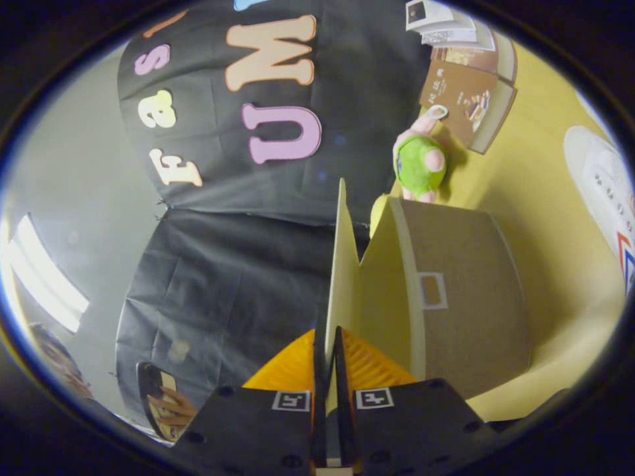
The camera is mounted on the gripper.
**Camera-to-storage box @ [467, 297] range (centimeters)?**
15.4 cm

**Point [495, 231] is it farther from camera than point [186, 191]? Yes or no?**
no

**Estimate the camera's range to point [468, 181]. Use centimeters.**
30.6 cm

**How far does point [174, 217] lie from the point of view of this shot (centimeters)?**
132.1 cm

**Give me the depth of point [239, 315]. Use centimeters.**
85.9 cm

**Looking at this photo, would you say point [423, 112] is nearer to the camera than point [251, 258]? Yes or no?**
yes

